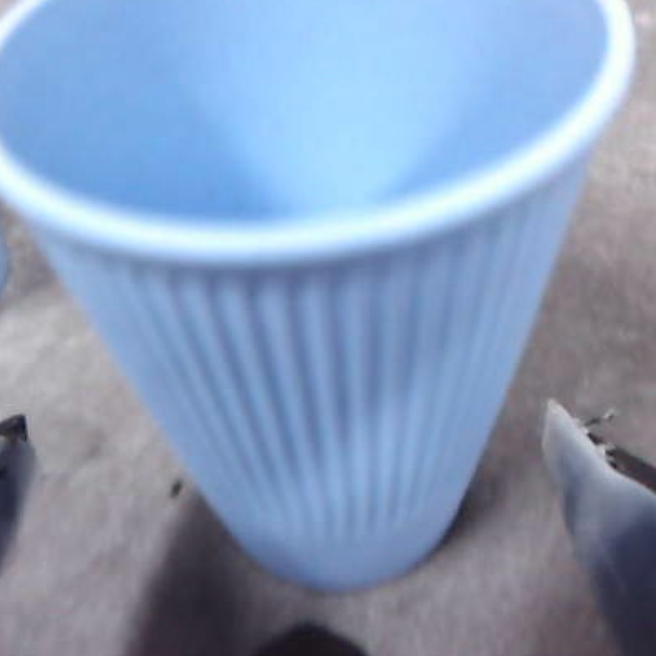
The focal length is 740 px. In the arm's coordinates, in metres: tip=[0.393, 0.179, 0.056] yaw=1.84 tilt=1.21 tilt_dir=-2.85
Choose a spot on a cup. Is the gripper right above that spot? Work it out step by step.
Cup: pixel (327, 272)
Going straight down, the gripper lands at: (307, 545)
Gap right in the picture ≈ 0.006 m
Gap up in the picture ≈ -0.027 m, ignoring height (the point only appears above the landing spot because of the viewpoint)
Picture right, in the arm's axes = (cos(yaw), sin(yaw)) = (cos(1.84), sin(1.84)) = (-0.266, 0.964)
Picture up, in the arm's axes = (-sin(yaw), cos(yaw)) = (-0.964, -0.266)
Move = gap right · picture right + gap up · picture up = 0.006 · (-0.266, 0.964) + (-0.027) · (-0.964, -0.266) = (0.024, 0.013) m
Goal = tip + move = (0.393, 0.179) + (0.024, 0.013) = (0.417, 0.192) m
Length of the move = √(0.024² + 0.013²) = 0.027 m
Lined up (within 0.02 m)? 0.027 ≥ 0.02, so no
